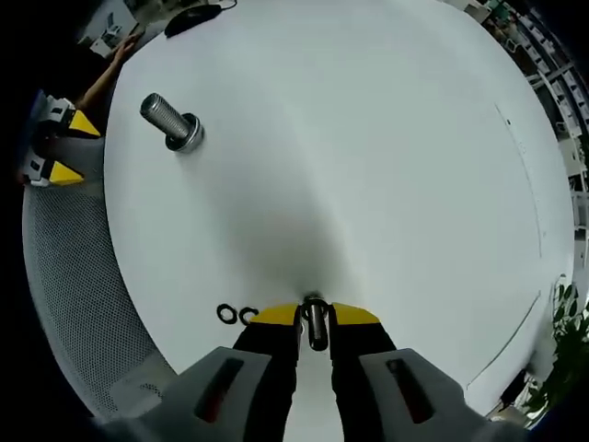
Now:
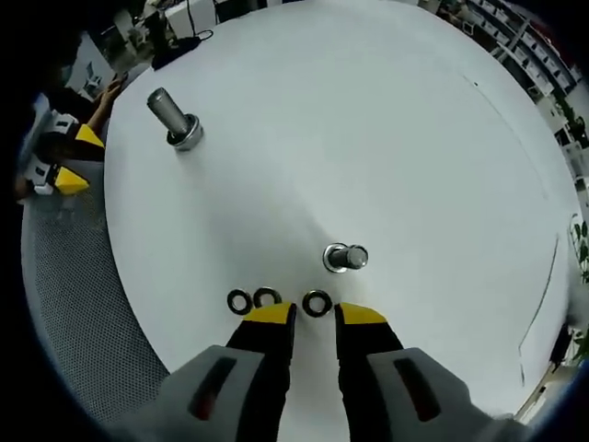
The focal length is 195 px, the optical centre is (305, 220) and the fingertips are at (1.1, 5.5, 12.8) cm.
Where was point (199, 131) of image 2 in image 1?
[199, 134]
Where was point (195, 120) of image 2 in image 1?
[196, 121]
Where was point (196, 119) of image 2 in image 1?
[197, 120]
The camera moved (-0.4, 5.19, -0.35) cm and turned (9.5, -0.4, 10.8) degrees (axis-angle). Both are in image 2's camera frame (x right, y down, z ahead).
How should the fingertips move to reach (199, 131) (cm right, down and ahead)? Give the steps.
In image 1: (199, 134)
Lens distortion: too large to triangulate
Estimated depth ≈ 14.8 cm
Right of the camera ≈ -9.9 cm
Down from the camera ≈ -8.3 cm
From the fingertips = (right, down, depth) - fingertips = (-9.9, -8.3, 14.8) - (1.1, 5.5, 12.8) = (-11.0, -13.8, 2.0) cm
Is that point where the fingertips would close? no
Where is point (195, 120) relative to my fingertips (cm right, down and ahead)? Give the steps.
In image 1: (196, 121)
Lens distortion: too large to triangulate
Estimated depth ≈ 14.1 cm
Right of the camera ≈ -10.2 cm
Down from the camera ≈ -9.2 cm
From the fingertips = (right, down, depth) - fingertips = (-10.2, -9.2, 14.1) - (1.1, 5.5, 12.8) = (-11.3, -14.7, 1.3) cm
Is that point where the fingertips would close? no
